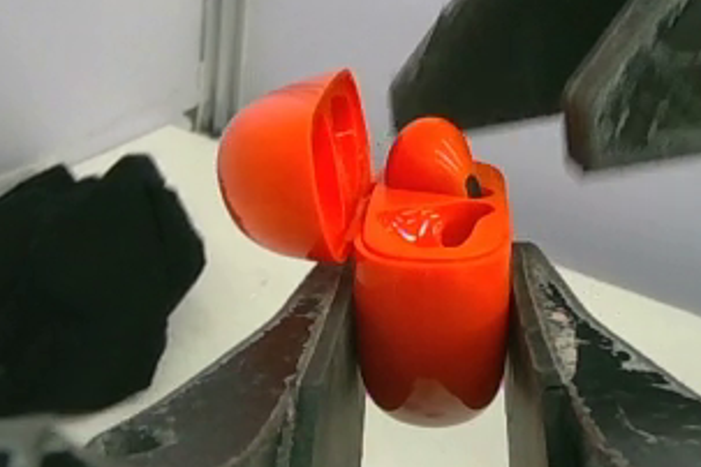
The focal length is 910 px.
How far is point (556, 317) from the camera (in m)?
0.11
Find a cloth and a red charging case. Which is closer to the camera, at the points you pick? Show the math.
Cloth: at (26, 301), depth ≈ 52.1 cm
Red charging case: at (422, 232), depth ≈ 11.6 cm
Comparison: 11.6 < 52.1
Answer: red charging case
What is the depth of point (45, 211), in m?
0.58
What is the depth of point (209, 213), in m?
0.79
